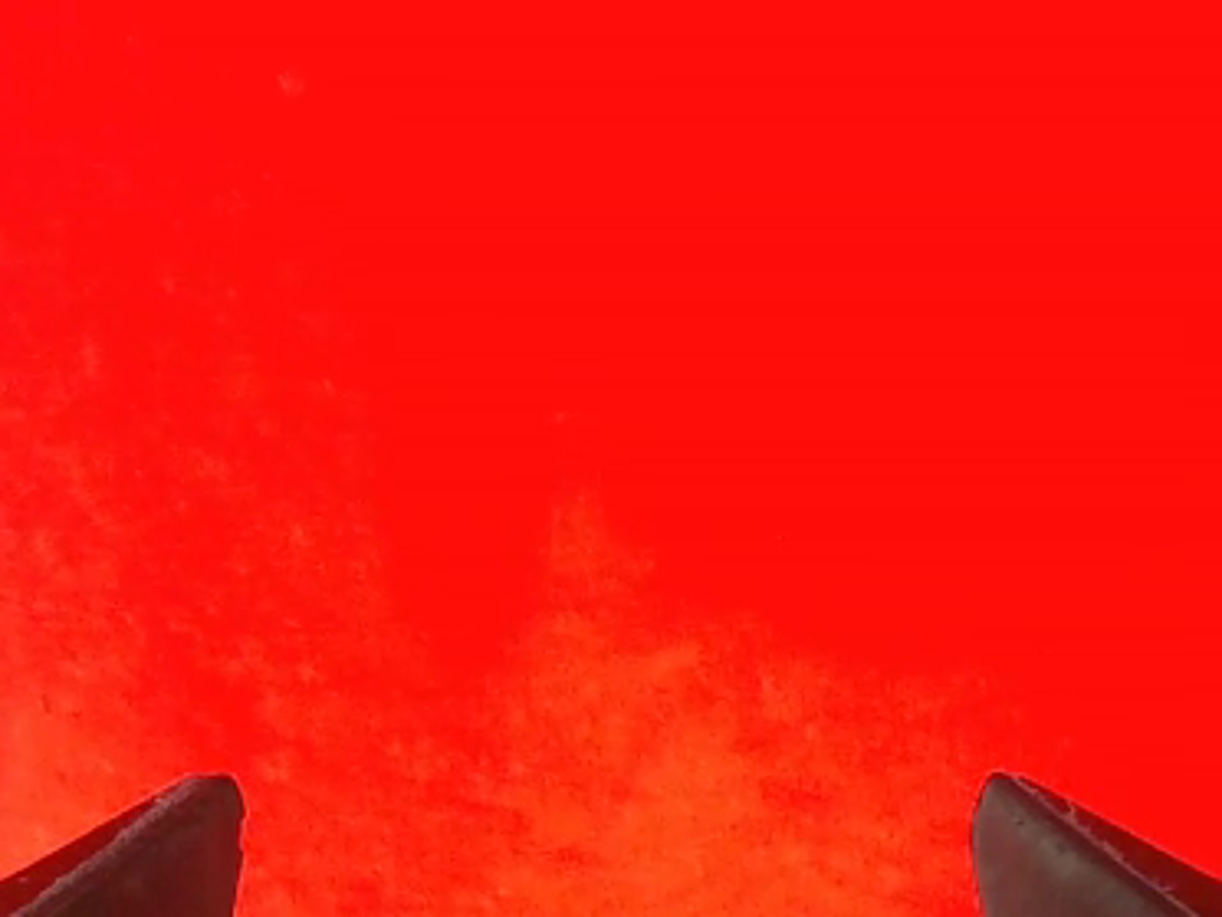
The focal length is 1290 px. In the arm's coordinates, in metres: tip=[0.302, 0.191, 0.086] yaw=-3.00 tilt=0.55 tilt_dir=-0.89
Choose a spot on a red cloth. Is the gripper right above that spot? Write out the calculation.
Red cloth: pixel (622, 379)
Where the gripper would land: (742, 590)
Offset right in the image ≈ -0.020 m
Offset up in the image ≈ 0.034 m
Image right, in the arm's axes = (cos(yaw), sin(yaw)) = (cos(-3.00), sin(-3.00)) = (-0.990, -0.141)
Image up, in the arm's axes = (-sin(yaw), cos(yaw)) = (0.141, -0.990)
Move = offset right × image right + offset up × image up = -0.020 × (-0.990, -0.141) + 0.034 × (0.141, -0.990) = (0.025, -0.031) m
Target = tip + move = (0.302, 0.191) + (0.025, -0.031) = (0.327, 0.160) m
Length of the move = √(0.025² + (-0.031)²) = 0.040 m
Lined up (within 0.02 m)? 0.040 ≥ 0.02, so no
